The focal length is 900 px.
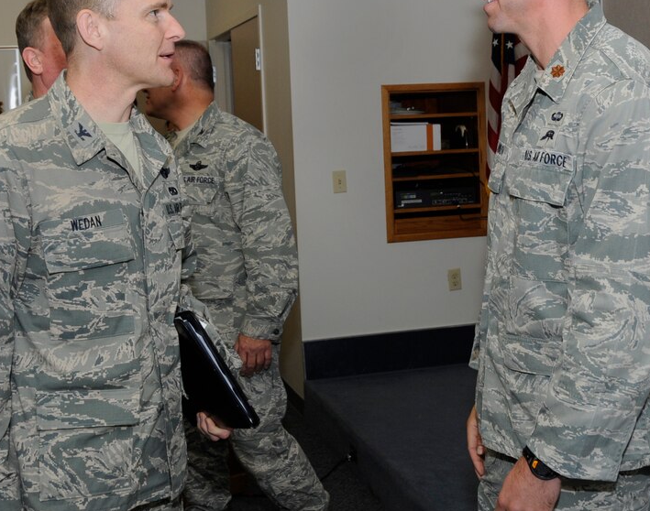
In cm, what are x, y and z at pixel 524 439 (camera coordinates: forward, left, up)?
(159, -35, -32)

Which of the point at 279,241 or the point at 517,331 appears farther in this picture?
the point at 279,241

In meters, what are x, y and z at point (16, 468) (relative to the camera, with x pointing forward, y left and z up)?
(1.61, 0.55, -0.38)

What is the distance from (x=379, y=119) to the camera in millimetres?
4816

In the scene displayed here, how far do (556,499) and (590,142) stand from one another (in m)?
0.58

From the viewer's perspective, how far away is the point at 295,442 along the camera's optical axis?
285cm

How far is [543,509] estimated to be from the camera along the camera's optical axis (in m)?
1.45

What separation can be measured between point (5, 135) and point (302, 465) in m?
1.61

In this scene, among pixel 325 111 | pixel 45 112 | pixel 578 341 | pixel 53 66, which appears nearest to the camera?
pixel 578 341

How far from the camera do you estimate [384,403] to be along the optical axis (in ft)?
14.1

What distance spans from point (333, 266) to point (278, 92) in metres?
1.01

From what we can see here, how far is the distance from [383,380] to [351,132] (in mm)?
1324

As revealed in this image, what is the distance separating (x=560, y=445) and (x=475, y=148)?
3698mm

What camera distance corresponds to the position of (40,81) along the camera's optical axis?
2654mm

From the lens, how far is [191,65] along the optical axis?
2.93m

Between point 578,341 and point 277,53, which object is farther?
point 277,53

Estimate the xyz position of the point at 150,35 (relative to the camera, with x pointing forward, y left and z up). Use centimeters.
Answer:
(172, 33, 42)

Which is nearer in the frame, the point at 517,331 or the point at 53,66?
the point at 517,331

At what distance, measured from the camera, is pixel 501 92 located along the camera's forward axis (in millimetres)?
4742

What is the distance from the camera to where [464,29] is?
191 inches

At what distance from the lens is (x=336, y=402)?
434 cm

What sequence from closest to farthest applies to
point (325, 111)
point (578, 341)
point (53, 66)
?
point (578, 341)
point (53, 66)
point (325, 111)

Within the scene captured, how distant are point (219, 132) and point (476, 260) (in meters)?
2.51
